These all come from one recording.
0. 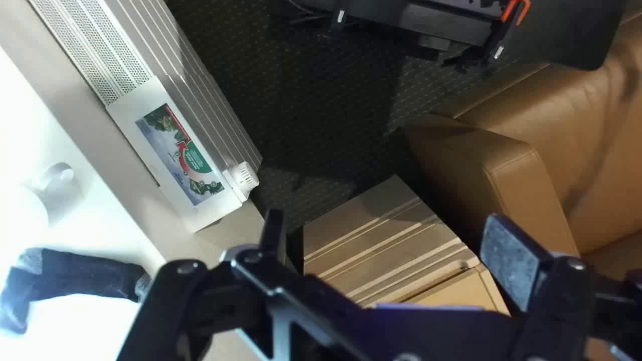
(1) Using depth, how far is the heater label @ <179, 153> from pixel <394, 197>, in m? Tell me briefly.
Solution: About 0.68 metres apart.
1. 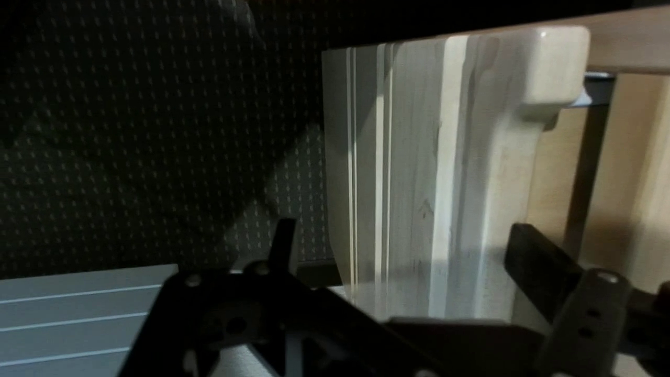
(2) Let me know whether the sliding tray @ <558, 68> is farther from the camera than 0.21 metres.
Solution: no
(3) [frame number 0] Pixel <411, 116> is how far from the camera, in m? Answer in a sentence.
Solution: Pixel <411, 116> sits about 1.37 metres away.
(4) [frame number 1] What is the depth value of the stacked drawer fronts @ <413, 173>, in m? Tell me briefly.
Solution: Close to 0.27 metres.
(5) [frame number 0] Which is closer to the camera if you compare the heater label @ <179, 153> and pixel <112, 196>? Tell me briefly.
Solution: pixel <112, 196>
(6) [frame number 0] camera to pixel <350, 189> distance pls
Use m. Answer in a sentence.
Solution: I'd estimate 1.43 metres.
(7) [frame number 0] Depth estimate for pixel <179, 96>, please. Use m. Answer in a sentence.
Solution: Its depth is about 0.78 metres.
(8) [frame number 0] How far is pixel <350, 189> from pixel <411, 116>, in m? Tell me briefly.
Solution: Around 0.36 metres, point to point.
